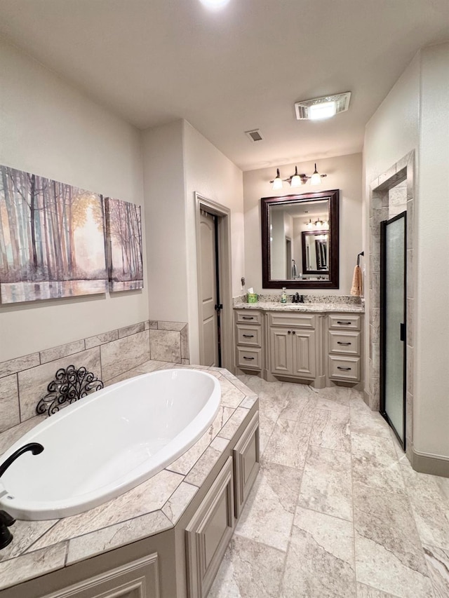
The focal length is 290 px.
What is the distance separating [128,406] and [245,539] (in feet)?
3.66

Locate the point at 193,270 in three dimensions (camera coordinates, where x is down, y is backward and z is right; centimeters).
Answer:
(-27, -278, -30)

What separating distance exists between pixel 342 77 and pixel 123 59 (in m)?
1.52

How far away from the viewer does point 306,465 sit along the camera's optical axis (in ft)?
6.81

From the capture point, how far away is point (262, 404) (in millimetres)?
3025

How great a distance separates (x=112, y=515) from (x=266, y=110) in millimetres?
2915

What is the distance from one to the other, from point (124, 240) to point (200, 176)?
1039 millimetres

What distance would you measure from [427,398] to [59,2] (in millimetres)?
3112

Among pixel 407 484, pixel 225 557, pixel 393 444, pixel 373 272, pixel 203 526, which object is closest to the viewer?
pixel 203 526

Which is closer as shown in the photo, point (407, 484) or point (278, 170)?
point (407, 484)

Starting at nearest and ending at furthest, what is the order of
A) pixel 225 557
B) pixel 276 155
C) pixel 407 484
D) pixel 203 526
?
pixel 203 526
pixel 225 557
pixel 407 484
pixel 276 155

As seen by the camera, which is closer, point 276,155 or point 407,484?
point 407,484

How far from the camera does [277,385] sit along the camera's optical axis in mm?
3518

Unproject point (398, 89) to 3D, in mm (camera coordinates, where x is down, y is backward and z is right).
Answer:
(-1547, -2107, 1280)

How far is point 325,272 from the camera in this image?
3727mm

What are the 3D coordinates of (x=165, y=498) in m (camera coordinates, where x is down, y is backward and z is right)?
(0.76, -1.10, -0.23)

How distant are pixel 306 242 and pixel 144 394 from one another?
275cm

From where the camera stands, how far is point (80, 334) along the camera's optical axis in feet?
6.96

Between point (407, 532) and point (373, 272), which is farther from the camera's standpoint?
point (373, 272)

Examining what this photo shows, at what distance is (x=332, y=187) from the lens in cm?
362

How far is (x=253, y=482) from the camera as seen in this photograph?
1.90m

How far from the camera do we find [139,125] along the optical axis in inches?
104

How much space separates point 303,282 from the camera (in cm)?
383
